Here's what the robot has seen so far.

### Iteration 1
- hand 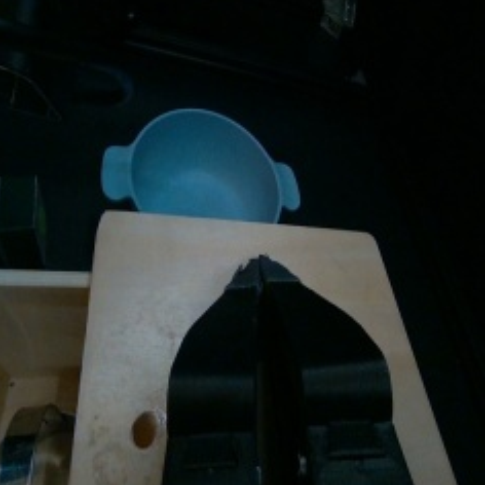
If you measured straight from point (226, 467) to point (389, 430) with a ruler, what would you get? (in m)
Roughly 0.036 m.

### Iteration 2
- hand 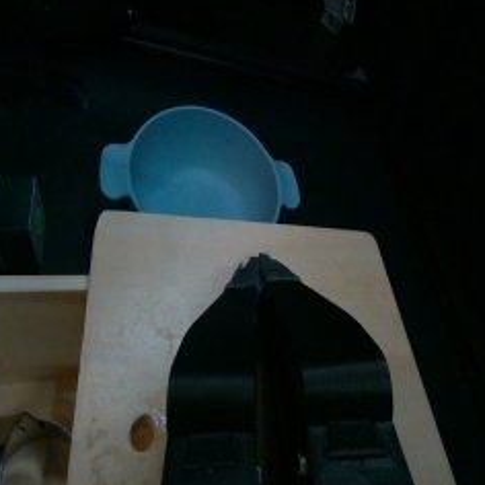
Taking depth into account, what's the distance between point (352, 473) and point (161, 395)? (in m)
About 0.060 m apart.
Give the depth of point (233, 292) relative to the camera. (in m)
0.109 m, roughly.
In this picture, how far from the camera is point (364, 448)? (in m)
0.068 m from the camera.

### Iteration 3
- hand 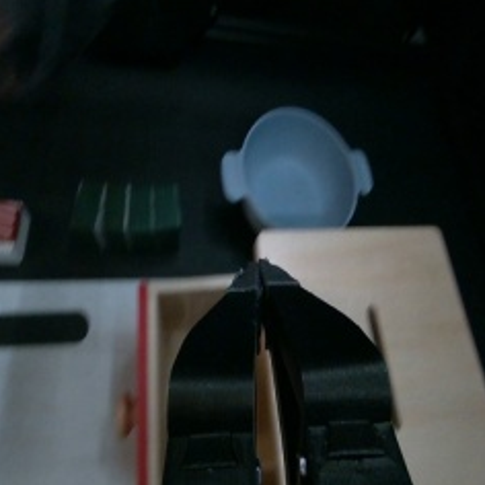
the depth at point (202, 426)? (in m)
I'd estimate 0.071 m.
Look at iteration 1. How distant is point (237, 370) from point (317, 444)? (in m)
They're about 0.021 m apart.
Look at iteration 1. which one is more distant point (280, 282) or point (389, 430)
Point (280, 282) is more distant.
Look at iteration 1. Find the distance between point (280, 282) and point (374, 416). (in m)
Looks like 0.050 m.
